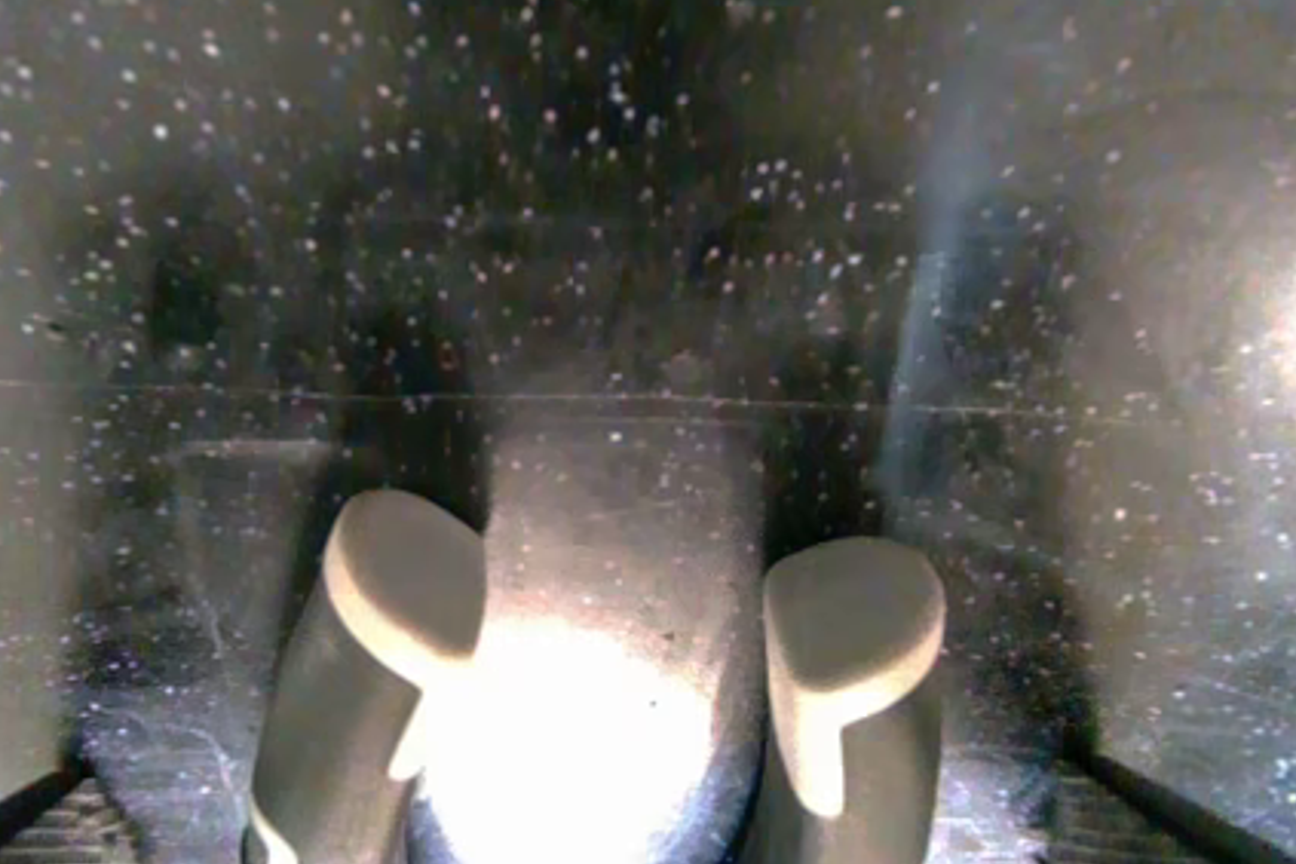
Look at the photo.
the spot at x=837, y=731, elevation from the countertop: 1.6cm
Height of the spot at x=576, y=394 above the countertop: 0.0cm
